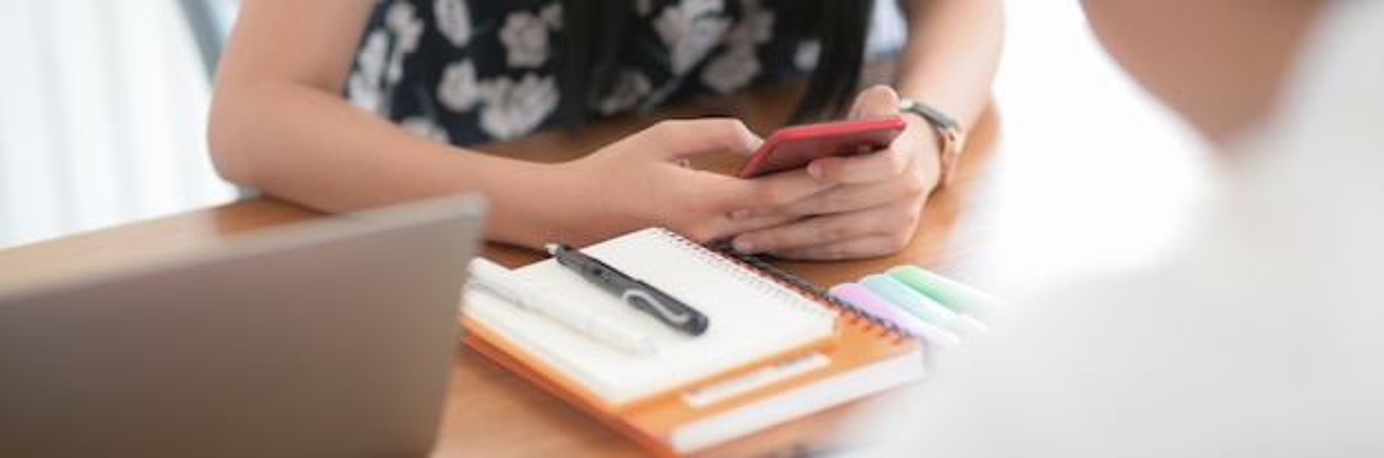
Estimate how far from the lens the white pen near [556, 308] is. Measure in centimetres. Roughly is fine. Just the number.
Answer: 159
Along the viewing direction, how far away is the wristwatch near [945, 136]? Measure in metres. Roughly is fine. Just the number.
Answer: 1.96
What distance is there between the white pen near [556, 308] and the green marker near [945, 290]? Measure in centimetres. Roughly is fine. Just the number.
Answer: 28
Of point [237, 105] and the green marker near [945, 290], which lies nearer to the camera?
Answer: green marker near [945, 290]
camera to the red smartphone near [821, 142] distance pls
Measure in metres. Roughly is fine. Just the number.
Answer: 1.73
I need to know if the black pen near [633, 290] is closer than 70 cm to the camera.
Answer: No.
